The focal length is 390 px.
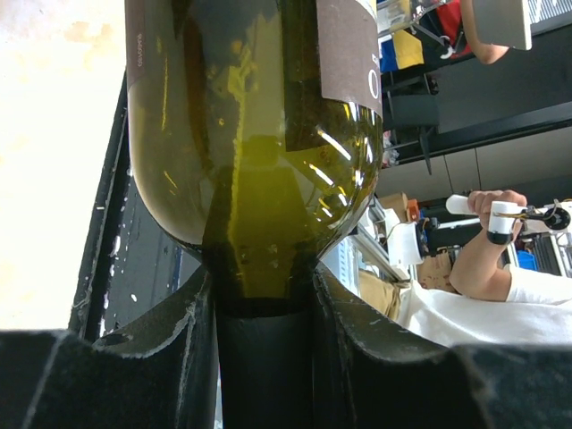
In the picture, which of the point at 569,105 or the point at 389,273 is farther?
the point at 569,105

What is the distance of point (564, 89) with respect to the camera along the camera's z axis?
3898 millimetres

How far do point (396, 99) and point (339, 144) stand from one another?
382.8 cm

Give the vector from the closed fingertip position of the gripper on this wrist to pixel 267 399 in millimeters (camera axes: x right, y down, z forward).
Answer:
(3, 30, -46)

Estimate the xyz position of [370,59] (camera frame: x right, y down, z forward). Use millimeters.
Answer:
(21, -40, 100)

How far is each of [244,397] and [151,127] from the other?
0.07m

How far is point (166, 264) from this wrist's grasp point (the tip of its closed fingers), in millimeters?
179

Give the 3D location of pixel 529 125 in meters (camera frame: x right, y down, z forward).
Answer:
(2.348, -0.860, 3.837)

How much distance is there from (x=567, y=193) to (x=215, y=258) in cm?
485.0

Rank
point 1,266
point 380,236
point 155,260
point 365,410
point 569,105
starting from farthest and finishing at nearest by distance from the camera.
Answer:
point 569,105, point 380,236, point 155,260, point 1,266, point 365,410

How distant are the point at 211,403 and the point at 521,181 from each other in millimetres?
4829

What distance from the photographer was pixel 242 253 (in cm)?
9.7

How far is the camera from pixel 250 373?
103 mm

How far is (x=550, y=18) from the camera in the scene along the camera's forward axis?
399.5cm

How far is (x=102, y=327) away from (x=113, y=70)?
0.19 meters

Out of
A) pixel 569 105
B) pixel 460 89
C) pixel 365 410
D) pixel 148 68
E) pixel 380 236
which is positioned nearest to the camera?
pixel 365 410

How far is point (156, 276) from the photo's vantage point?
292 millimetres

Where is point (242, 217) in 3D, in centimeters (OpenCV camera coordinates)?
(-1.1, 0.1, 9.2)

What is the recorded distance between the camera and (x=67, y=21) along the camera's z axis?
0.847 ft

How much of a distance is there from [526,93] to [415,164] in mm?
1257

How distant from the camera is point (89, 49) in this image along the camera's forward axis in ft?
0.89

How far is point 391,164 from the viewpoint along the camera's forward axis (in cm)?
423.1

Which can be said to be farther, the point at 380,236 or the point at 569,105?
the point at 569,105

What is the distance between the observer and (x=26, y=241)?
208 millimetres

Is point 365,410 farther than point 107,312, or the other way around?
point 107,312

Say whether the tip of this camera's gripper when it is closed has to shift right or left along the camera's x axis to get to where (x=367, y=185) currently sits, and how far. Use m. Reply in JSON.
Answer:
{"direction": "right", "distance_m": 0.030}

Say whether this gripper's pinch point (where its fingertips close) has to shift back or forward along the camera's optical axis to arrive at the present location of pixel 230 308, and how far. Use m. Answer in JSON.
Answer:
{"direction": "back", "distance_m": 0.042}
